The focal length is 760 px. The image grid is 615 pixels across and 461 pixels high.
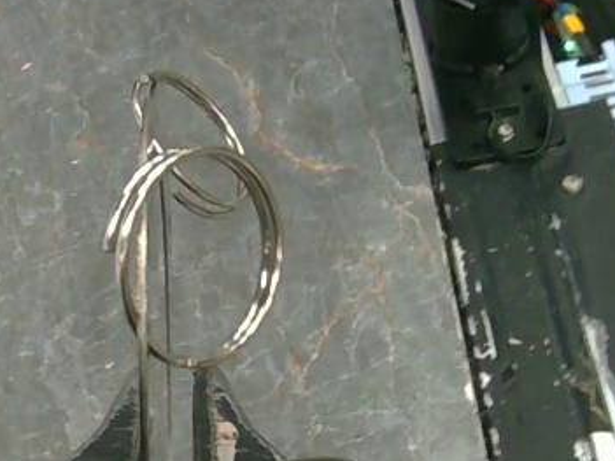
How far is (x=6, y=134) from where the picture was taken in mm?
635

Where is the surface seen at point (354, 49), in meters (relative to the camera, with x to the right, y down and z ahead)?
(0.033, -0.137, 0.603)

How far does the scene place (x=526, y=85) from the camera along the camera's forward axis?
21.11 inches

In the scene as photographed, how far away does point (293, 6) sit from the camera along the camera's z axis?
0.65 metres

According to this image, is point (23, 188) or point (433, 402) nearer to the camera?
point (433, 402)

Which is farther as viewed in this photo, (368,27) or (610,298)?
(368,27)

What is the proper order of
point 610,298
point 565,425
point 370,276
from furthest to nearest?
point 370,276 > point 610,298 > point 565,425

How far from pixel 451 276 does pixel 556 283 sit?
0.06m

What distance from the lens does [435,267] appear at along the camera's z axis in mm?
486

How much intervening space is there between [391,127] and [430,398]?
203 mm

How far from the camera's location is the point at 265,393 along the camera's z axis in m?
0.46

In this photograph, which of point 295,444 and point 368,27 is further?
point 368,27

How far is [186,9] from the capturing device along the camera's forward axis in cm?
67.4

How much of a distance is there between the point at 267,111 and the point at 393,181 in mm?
120

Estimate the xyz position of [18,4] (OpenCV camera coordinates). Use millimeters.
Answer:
(-288, -226, 736)

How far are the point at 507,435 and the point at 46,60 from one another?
0.51 m

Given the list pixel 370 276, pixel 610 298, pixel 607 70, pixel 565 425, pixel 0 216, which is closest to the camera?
pixel 565 425

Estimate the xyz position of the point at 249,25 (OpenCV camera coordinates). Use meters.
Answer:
(-0.050, -0.170, 0.643)

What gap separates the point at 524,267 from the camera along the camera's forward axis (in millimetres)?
475

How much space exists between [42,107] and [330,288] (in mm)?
323

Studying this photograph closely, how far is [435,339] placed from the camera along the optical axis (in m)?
0.46

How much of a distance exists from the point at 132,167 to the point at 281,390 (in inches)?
8.96

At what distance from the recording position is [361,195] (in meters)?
0.53
